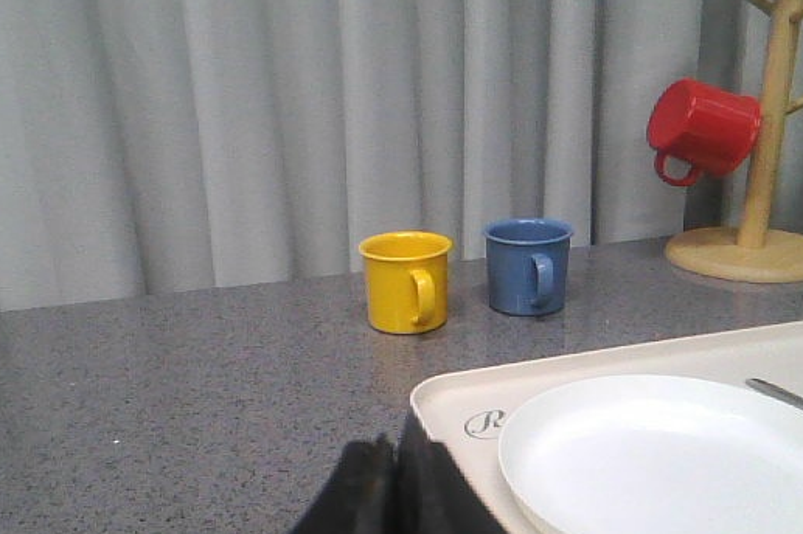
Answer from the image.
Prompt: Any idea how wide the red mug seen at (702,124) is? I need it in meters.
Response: I'd put it at 0.10 meters.

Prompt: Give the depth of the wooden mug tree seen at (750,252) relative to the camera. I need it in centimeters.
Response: Approximately 76 centimeters.

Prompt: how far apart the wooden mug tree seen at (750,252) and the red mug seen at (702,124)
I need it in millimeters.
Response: I get 153 millimeters.

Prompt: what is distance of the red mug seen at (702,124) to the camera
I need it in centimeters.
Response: Approximately 68 centimeters.

